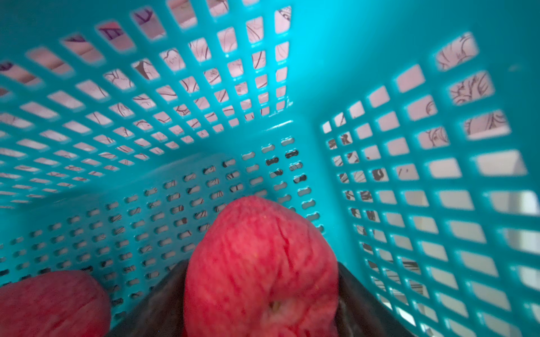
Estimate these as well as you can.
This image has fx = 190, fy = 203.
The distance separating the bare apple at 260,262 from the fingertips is 4 cm.
